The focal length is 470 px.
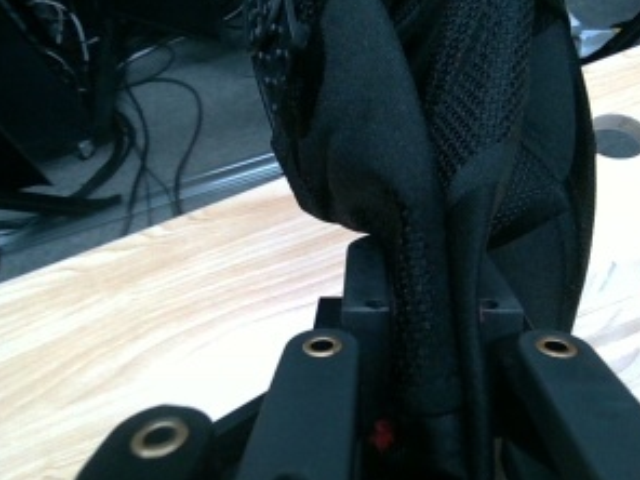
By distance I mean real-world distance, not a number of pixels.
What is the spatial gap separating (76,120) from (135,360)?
1223 mm

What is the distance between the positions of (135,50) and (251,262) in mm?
1600

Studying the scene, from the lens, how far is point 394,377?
79mm

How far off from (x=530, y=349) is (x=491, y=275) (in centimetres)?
2.1

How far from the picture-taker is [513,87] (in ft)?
0.254

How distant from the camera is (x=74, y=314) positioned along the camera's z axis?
1.257 feet

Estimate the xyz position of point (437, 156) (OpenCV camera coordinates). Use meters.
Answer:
(0.021, -0.015, 0.082)

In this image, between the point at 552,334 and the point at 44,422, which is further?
the point at 44,422

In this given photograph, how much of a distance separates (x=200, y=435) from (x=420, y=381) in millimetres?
35

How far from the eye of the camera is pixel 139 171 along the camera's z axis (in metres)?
1.387

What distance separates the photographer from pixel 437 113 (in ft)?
0.273

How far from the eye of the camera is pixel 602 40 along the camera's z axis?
4.150 feet

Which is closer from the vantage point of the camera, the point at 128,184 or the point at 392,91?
the point at 392,91

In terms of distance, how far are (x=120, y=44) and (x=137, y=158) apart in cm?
52.5

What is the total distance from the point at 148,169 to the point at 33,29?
49.8 cm

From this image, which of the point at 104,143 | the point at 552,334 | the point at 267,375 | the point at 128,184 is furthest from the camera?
the point at 104,143

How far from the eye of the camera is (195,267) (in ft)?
1.251

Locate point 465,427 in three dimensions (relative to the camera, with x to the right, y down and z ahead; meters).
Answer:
(0.024, 0.031, 0.074)

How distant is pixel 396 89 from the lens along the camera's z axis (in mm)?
81

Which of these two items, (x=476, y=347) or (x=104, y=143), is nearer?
(x=476, y=347)

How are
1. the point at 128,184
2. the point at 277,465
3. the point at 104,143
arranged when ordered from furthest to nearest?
the point at 104,143, the point at 128,184, the point at 277,465

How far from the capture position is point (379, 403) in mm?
81

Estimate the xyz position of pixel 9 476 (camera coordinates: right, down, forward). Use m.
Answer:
(-0.203, 0.156, 0.324)
